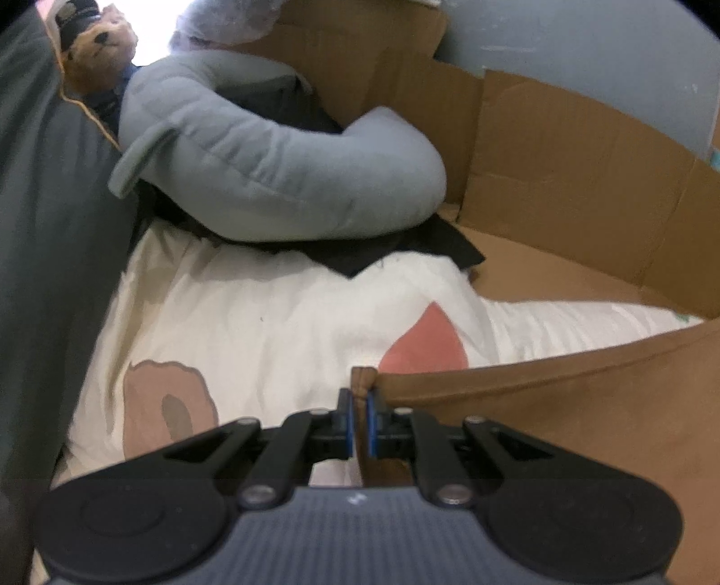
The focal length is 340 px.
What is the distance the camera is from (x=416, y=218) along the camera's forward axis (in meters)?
0.254

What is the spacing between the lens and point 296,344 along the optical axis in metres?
0.190

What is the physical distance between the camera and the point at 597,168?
0.290m

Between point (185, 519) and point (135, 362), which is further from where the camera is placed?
point (135, 362)

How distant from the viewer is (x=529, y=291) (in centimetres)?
33.9

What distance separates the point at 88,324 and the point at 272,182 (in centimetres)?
14.9

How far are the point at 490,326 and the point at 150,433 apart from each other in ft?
0.844

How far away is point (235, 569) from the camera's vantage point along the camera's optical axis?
0.121ft

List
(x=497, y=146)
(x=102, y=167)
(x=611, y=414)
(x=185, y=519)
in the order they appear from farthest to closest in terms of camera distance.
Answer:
(x=497, y=146) > (x=611, y=414) > (x=102, y=167) > (x=185, y=519)

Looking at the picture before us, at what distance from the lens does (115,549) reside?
0.109 feet

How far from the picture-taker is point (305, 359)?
7.35 inches

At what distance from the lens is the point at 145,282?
202mm

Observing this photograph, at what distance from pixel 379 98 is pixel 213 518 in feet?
1.269

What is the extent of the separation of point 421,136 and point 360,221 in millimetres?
149

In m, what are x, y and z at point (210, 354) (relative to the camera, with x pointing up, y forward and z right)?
(-0.025, 0.187, -0.086)

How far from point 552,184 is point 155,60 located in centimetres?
44.5

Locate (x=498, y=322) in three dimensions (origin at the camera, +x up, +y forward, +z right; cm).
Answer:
(-0.8, 26.2, 12.2)

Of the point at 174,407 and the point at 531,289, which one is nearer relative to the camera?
the point at 174,407

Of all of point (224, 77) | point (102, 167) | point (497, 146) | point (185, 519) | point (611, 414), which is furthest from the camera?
point (497, 146)

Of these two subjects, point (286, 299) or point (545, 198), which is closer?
point (286, 299)

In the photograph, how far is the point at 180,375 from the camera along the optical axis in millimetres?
179

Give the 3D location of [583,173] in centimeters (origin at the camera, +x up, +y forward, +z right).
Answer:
(16.8, 30.4, 27.6)

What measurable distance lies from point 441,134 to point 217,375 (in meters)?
0.344
